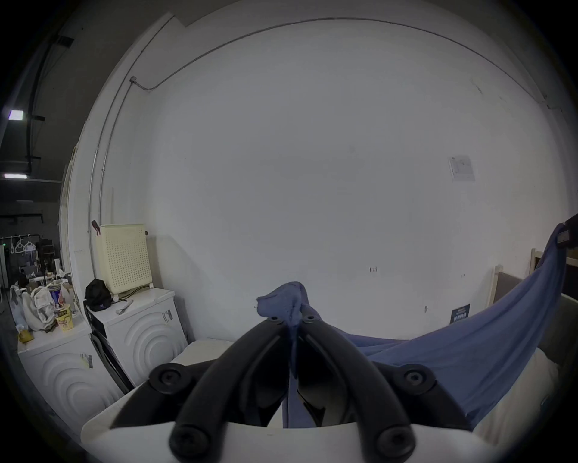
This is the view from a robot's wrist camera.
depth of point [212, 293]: 1017 millimeters
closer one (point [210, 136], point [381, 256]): point [381, 256]
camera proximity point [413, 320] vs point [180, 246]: point [413, 320]
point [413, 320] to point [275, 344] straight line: 1070 millimeters
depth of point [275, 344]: 70 millimeters
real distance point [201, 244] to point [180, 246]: 215 millimeters
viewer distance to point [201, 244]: 1023 millimeters
